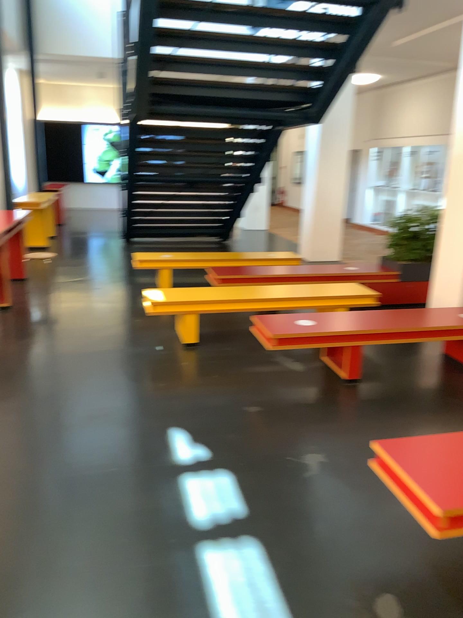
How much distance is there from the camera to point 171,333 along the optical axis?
194 inches

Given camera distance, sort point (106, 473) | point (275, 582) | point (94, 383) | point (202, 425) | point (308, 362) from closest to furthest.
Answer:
1. point (275, 582)
2. point (106, 473)
3. point (202, 425)
4. point (94, 383)
5. point (308, 362)

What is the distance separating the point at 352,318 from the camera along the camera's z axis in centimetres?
414

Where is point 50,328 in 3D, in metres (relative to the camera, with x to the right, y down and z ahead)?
(-1.73, 0.25, 4.95)

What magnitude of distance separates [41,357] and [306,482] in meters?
2.57

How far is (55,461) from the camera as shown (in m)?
2.84

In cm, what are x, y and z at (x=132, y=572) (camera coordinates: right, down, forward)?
(-40, 110, 209)

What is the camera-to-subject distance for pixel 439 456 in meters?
2.14

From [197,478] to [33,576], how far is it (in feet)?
3.05

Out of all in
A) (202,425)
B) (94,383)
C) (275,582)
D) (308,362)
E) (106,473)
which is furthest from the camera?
(308,362)

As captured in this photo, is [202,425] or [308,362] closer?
[202,425]

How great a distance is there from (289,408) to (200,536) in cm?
141

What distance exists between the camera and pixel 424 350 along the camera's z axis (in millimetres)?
4676

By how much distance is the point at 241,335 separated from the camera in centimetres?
497

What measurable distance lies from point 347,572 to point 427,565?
0.35m

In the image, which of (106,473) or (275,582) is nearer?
(275,582)

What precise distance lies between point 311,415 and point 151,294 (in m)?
2.00

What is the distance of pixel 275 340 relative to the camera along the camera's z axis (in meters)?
3.80

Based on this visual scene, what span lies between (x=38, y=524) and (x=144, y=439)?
0.85m

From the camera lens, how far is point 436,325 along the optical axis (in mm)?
4113

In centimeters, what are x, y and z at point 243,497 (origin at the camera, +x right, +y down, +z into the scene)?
(7, 98, 259)

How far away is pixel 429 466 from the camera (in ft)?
6.86

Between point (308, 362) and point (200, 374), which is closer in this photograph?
point (200, 374)
